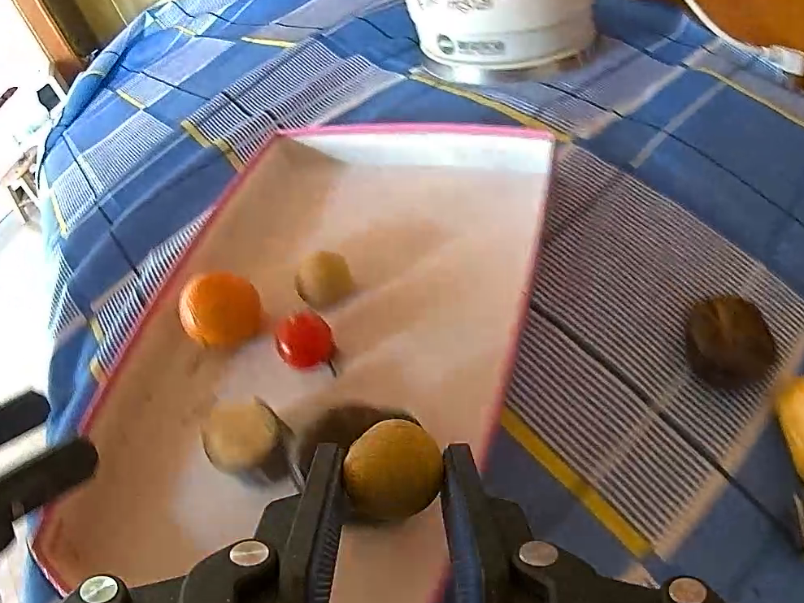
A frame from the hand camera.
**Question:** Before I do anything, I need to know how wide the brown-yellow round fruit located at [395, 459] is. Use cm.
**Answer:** 2.2 cm.

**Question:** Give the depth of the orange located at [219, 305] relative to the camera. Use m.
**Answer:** 0.228 m.

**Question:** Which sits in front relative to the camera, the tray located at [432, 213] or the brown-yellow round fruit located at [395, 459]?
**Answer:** The brown-yellow round fruit.

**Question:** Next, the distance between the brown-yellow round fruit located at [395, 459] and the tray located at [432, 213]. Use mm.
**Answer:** 190 mm.

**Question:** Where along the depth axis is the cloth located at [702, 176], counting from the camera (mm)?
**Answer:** 241 mm.

